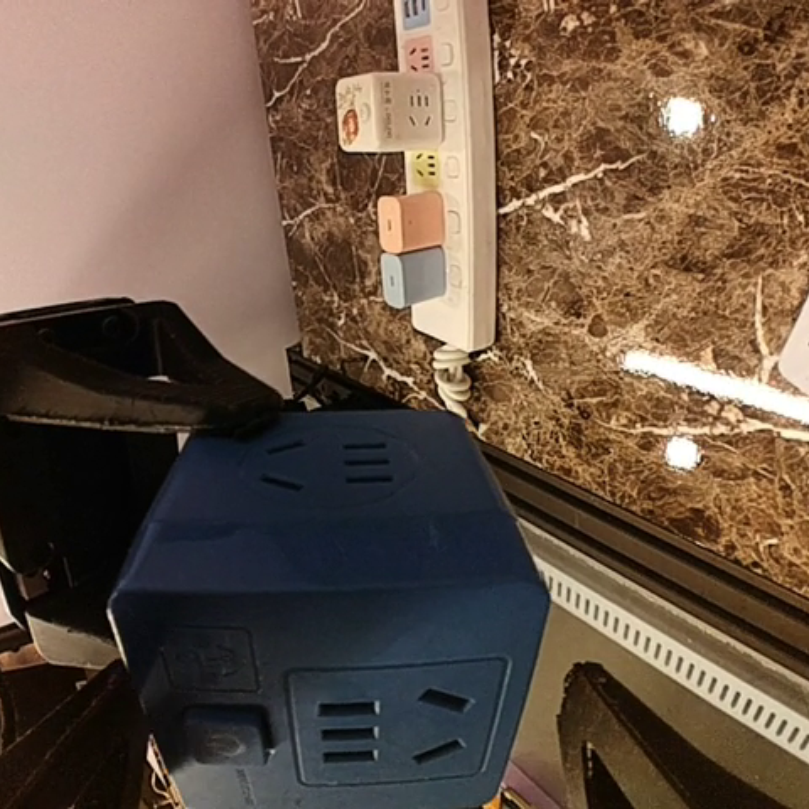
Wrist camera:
wrist view, fingers at the white power strip at pixel (444, 34), up or down?
up
Left of the end effector or right of it, where's the white power strip at pixel (444, 34)?
right
Depth of the white power strip at pixel (444, 34) from the viewer?
approx. 34.6 cm
